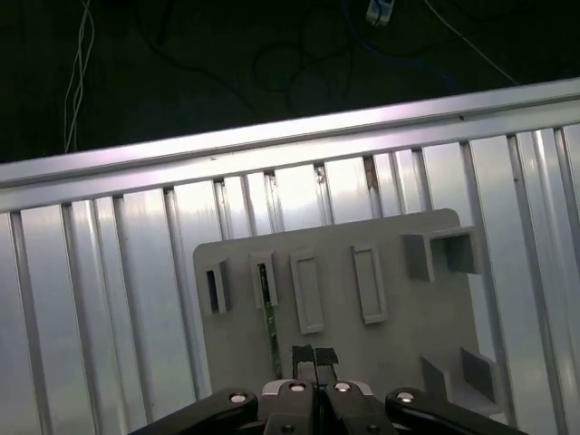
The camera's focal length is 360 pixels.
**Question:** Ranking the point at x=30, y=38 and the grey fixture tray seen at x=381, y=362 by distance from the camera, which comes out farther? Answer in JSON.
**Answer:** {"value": "point at x=30, y=38"}

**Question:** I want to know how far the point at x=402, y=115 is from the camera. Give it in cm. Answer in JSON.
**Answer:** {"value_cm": 28.6}

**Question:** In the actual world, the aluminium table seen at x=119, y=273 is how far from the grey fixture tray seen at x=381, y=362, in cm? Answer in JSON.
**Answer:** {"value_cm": 21.3}

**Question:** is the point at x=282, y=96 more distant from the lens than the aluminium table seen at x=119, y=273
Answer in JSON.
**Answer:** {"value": true}

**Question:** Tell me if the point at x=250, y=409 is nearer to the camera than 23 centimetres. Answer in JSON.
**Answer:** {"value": true}

